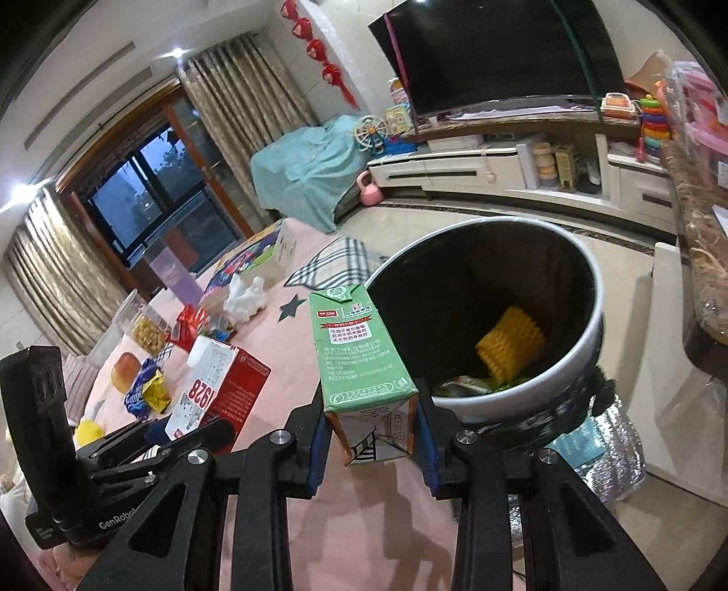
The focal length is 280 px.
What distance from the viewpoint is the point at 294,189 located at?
183.2cm

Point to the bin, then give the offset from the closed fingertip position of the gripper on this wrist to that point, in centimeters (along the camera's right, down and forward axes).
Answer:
(587, 337), offset (11.6, -2.3, -1.2)

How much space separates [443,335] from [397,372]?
22.3cm

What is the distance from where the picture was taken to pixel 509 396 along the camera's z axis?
12.2 centimetres

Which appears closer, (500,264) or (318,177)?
(500,264)

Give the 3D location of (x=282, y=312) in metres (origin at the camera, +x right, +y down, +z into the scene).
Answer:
(-0.115, 0.000, 0.357)

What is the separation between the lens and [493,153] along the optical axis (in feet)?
3.329

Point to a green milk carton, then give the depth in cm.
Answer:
(359,349), 11.1 cm

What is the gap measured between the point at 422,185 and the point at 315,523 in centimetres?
169.6

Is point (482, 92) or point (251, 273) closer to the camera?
point (251, 273)

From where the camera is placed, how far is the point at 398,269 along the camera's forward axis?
0.276 metres

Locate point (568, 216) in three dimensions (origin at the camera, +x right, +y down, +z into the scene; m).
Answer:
(0.843, -0.407, 0.922)

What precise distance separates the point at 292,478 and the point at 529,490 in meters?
0.067

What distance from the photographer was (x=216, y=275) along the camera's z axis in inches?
19.73

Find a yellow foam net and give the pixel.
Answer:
(509, 343)

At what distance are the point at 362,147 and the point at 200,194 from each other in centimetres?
282.0

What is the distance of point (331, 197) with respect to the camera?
1.814m

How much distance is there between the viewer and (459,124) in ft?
3.575

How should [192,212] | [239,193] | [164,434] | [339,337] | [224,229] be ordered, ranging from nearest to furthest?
[339,337] → [164,434] → [239,193] → [192,212] → [224,229]

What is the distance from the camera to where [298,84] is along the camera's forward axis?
2.068m
